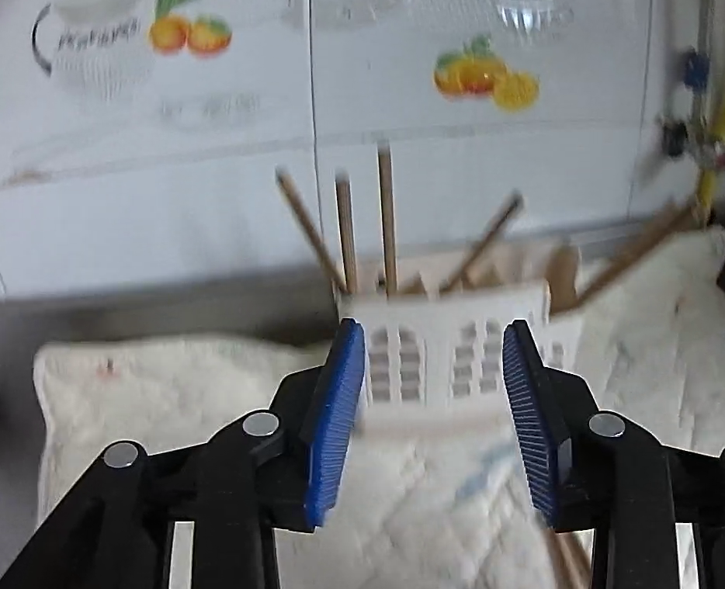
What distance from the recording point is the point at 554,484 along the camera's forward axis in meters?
0.072

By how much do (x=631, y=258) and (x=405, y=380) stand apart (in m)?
0.191

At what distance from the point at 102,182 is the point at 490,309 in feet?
1.051

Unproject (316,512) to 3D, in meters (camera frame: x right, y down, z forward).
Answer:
(-0.009, 0.037, 0.075)

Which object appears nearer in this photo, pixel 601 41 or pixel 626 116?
pixel 601 41

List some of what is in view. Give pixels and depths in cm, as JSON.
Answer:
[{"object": "white quilted cloth", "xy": [429, 549], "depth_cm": 29.9}, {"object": "wooden spoon", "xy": [565, 265], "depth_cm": 36.9}, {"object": "white slotted utensil holder", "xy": [476, 362], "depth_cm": 34.8}]

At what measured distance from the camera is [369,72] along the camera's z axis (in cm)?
34.2

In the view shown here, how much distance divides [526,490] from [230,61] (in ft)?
1.285

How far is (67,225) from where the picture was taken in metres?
0.359

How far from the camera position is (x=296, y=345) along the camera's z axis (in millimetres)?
426

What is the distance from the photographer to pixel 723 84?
0.395 m

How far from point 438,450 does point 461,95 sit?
0.293 m

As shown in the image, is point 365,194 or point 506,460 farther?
point 365,194

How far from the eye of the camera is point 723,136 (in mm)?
414

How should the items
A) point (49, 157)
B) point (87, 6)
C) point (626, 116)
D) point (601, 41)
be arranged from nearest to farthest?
point (87, 6), point (49, 157), point (601, 41), point (626, 116)

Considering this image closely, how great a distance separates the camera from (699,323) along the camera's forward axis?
46.0 centimetres

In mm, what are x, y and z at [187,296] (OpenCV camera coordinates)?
(-151, 6, 395)

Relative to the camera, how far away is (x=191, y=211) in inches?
14.80
